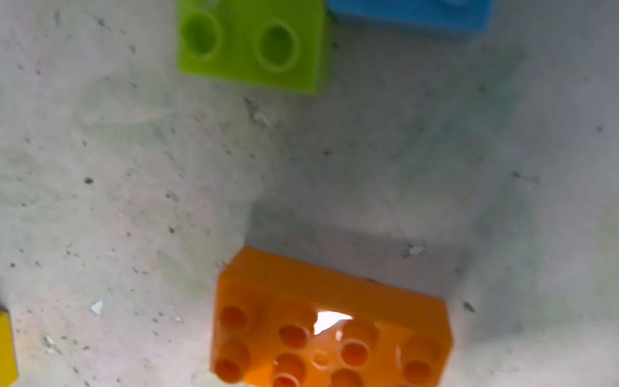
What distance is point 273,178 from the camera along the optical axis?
0.355ft

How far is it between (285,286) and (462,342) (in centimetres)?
5.7

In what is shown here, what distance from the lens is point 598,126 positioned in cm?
8.6

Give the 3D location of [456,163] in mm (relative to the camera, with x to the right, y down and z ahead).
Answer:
(39, -7, 96)

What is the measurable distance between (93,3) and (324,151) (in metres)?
0.074

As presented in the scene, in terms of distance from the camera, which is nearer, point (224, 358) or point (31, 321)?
point (224, 358)

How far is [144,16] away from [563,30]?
0.104 m

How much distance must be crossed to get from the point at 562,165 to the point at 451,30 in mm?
46

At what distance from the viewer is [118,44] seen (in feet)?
0.355

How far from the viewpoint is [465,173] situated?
96 millimetres

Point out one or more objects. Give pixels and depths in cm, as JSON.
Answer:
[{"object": "single orange brick", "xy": [330, 358], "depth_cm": 9.8}]

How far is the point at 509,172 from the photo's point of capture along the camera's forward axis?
0.093m

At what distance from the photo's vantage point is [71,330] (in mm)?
143

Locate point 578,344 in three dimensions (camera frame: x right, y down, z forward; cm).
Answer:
(7.7, 4.0, 10.0)

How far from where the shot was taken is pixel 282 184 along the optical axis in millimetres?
108

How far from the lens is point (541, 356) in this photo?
0.340 feet

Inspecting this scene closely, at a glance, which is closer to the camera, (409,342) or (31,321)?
(409,342)
